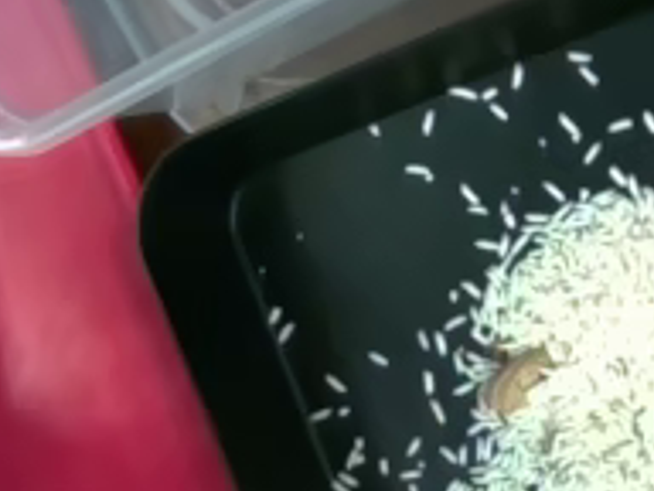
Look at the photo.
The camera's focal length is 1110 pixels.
Which is farther from the spot the photo was taken from, the spot at pixel <618, 8> or the spot at pixel <86, 144>?
[1] the spot at pixel <618, 8>
[2] the spot at pixel <86, 144>
=> [2] the spot at pixel <86, 144>
So how much further back is the spot at pixel <536, 69> than the spot at pixel <158, 73>, then?
[1] 22.1cm
[2] 4.4cm
[3] 7.5cm
[4] 12.9cm
=> [3] 7.5cm
Please report the distance between the lens and the spot at pixel <243, 206>.
[1] 10.2cm
[2] 31.7cm
[3] 18.0cm
[4] 56.0cm
=> [2] 31.7cm
